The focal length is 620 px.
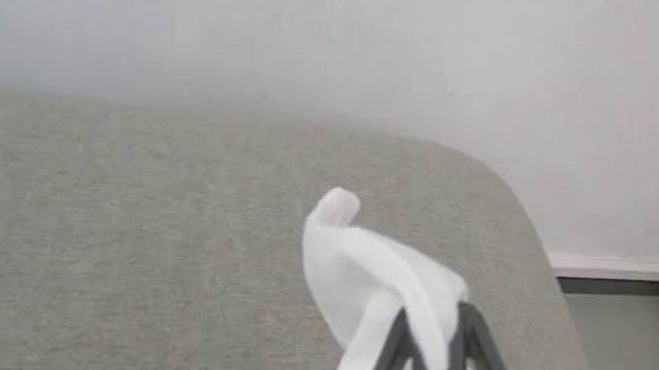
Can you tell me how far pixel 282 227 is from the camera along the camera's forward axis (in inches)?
14.69

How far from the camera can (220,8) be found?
1.661 ft

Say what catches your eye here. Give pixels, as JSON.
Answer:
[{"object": "garment", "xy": [356, 262]}]

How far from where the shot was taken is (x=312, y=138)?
0.449 metres

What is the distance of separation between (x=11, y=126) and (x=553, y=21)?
41.2 centimetres

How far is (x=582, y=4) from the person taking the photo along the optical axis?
51.2cm

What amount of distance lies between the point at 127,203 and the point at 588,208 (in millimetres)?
568

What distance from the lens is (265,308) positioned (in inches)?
12.87

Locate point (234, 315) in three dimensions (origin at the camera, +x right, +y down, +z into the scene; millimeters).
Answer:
(-48, 67, 320)

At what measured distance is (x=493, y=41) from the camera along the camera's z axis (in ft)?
1.768

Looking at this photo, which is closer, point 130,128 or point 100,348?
point 100,348

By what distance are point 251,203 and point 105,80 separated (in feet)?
0.786

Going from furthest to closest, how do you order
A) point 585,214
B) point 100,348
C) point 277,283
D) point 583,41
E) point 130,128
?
point 585,214 → point 583,41 → point 130,128 → point 277,283 → point 100,348

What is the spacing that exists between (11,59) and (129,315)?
0.315 m

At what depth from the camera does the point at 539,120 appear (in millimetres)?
612

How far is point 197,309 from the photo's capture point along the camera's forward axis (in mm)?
319

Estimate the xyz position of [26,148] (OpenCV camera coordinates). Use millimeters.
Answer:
(-167, -19, 379)

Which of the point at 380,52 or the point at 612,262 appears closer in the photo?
the point at 380,52
